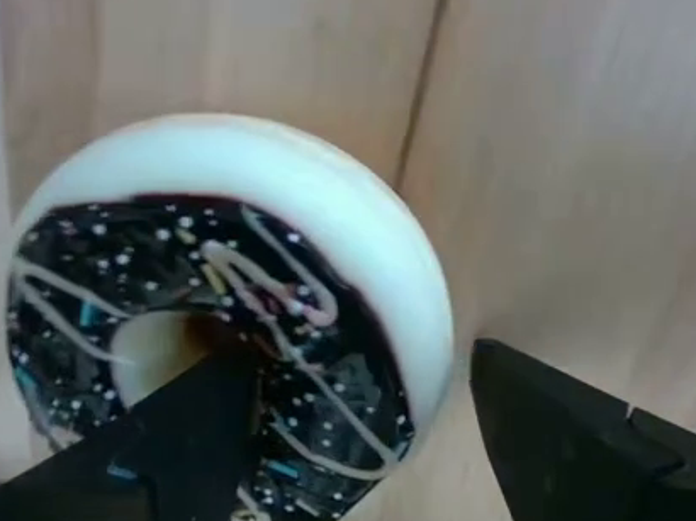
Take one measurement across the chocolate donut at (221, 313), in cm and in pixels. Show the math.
True span: about 8.4 cm
Edge pixels: (22, 212), (432, 417)
Span in the image = sqrt((432 - 22)^2 + (417 - 212)^2) = 458 px
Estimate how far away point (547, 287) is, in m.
0.103
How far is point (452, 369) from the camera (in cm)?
11.6
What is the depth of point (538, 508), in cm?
8.3
